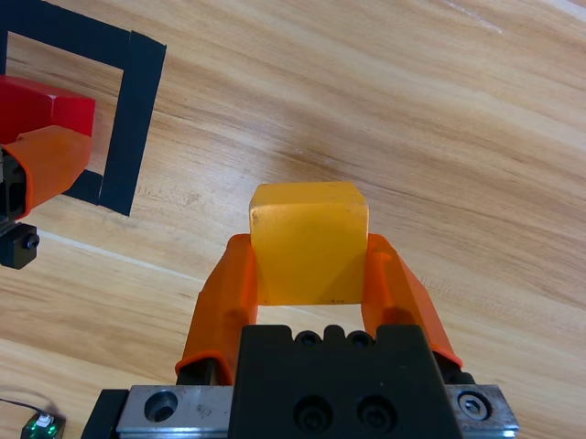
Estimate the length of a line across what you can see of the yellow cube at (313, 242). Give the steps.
Physical span: about 4.1 cm
Opposite edges: (252, 244), (367, 242)
Span in pixels = sqrt((367 - 252)^2 + (244 - 242)^2) = 115 px
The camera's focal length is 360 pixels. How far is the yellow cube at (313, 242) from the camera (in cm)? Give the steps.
Depth = focal length * physical span / span in pixels = 360 * 4.1 / 115 = 12.8 cm
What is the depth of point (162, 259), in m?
0.23
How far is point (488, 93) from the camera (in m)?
0.20
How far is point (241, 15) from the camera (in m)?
0.19
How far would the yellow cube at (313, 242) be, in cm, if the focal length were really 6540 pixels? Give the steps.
Depth = focal length * physical span / span in pixels = 6540 * 4.1 / 115 = 233.2 cm
